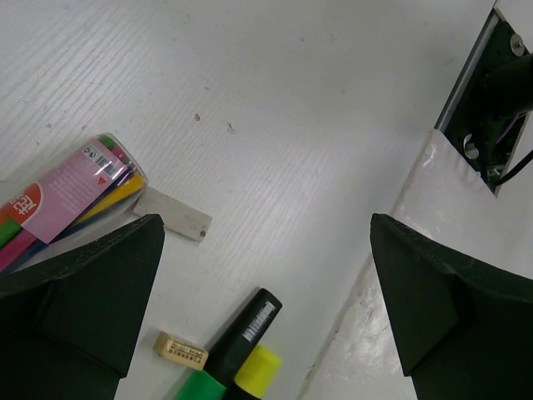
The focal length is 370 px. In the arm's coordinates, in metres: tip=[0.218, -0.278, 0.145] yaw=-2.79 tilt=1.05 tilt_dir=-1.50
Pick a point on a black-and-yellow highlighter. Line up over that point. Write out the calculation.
Black-and-yellow highlighter: pixel (243, 330)
Going straight down, the gripper lands at: (192, 219)
Error right in the picture ≈ 0.041 m
Error up in the picture ≈ -0.084 m
Picture right, in the arm's axes = (cos(yaw), sin(yaw)) = (cos(-2.79), sin(-2.79)) = (-0.939, -0.344)
Picture up, in the arm's axes = (-sin(yaw), cos(yaw)) = (0.344, -0.939)
Move = error right * picture right + error up * picture up = 0.041 * (-0.939, -0.344) + (-0.084) * (0.344, -0.939) = (-0.067, 0.065) m
Target = tip + move = (0.218, -0.278) + (-0.067, 0.065) = (0.151, -0.213) m
Distance to move = sqrt((-0.067)^2 + 0.065^2) = 0.093 m
Lined up before the move (within 0.02 m)? 0.093 >= 0.02, so no
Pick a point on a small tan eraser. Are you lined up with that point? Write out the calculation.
Small tan eraser: pixel (180, 352)
Going straight down, the gripper lands at: (192, 219)
Error right in the picture ≈ -0.008 m
Error up in the picture ≈ -0.089 m
Picture right, in the arm's axes = (cos(yaw), sin(yaw)) = (cos(-2.79), sin(-2.79)) = (-0.939, -0.344)
Picture up, in the arm's axes = (-sin(yaw), cos(yaw)) = (0.344, -0.939)
Move = error right * picture right + error up * picture up = -0.008 * (-0.939, -0.344) + (-0.089) * (0.344, -0.939) = (-0.023, 0.086) m
Target = tip + move = (0.218, -0.278) + (-0.023, 0.086) = (0.195, -0.192) m
Distance to move = sqrt((-0.023)^2 + 0.086^2) = 0.089 m
Lined up (within 0.02 m)? 0.089 >= 0.02, so no
